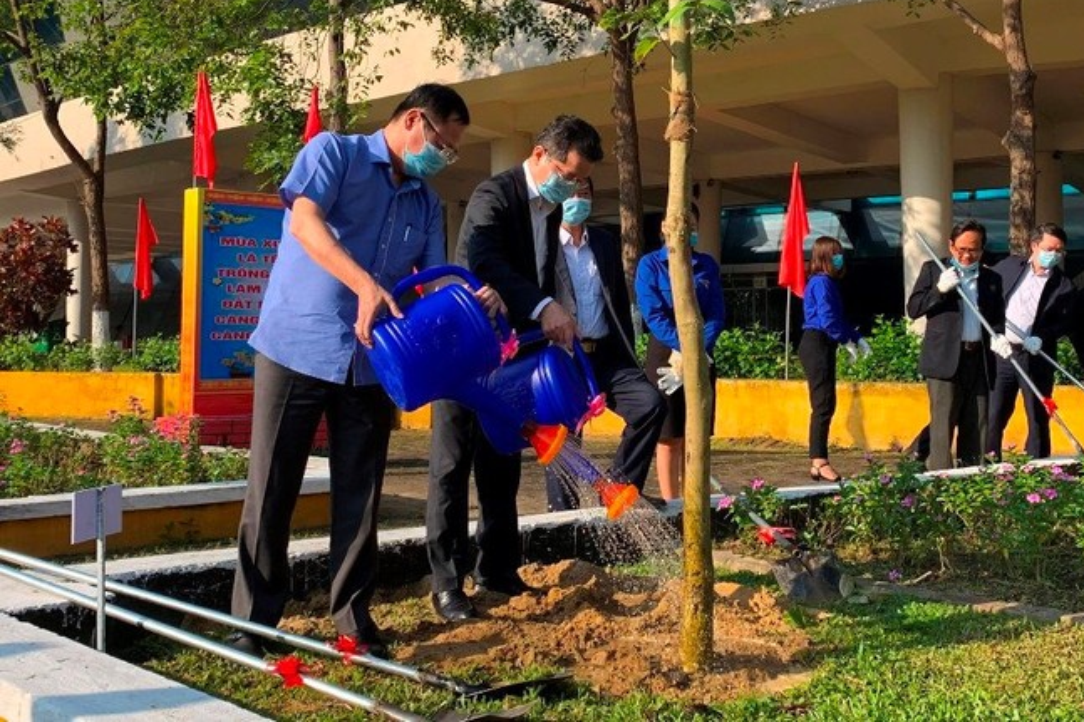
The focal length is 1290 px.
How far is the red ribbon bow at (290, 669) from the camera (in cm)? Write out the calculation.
Edge pixels: (272, 670), (309, 670)
Physical size ≈ 8.2 cm
Apparent size = 309 - 272 = 37 px
Depth = focal length × physical size / apparent size = 1290 × 8.2 / 37 = 285.9 cm
